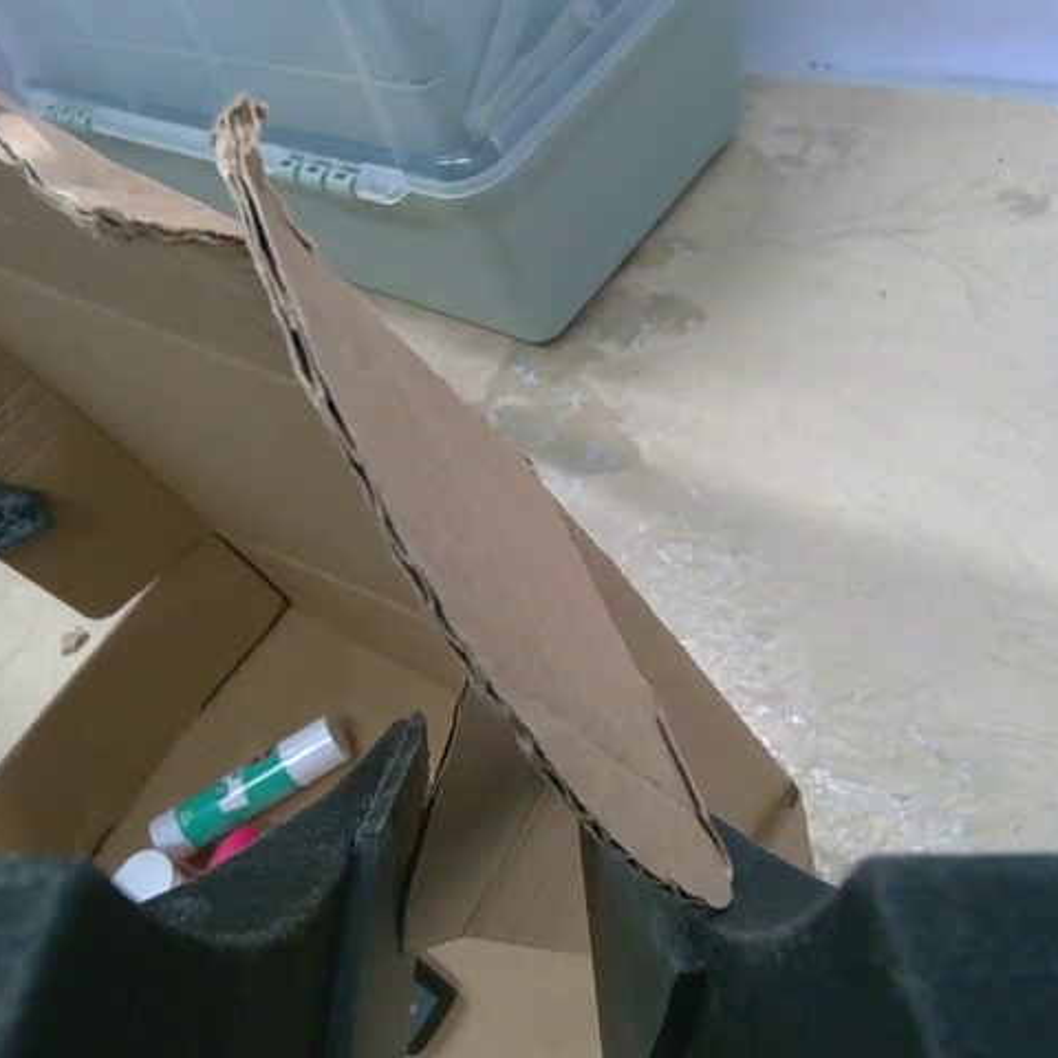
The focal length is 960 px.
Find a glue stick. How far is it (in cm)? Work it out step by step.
Location: (314, 750)
Endpoints: (154, 847), (340, 736)
Size in pixels = sqrt((340 - 154)^2 + (847 - 736)^2) = 217 px
True size: about 8.2 cm
Distance = focal length * true size / size in pixels = 960 * 8.2 / 217 = 36.3 cm
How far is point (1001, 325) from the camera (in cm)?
39.3
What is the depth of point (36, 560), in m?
0.344
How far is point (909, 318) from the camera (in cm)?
41.1
